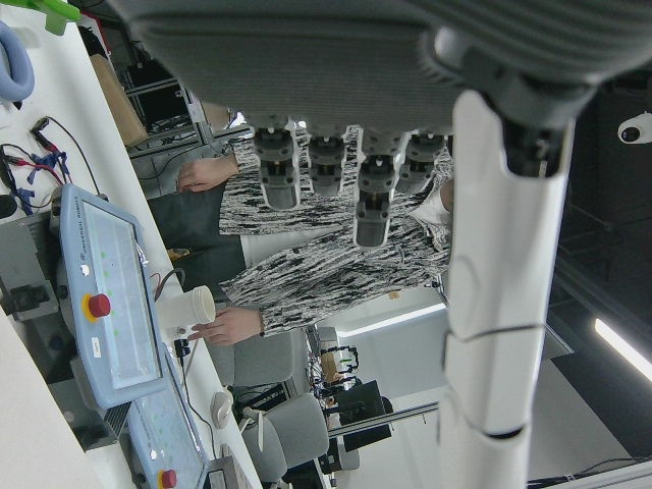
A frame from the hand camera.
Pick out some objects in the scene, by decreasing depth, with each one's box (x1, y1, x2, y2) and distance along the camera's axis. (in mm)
1. gray office chair: [242, 393, 329, 482]; 2468 mm
2. white paper cup: [156, 286, 215, 328]; 996 mm
3. blue foam ring: [0, 21, 35, 102]; 551 mm

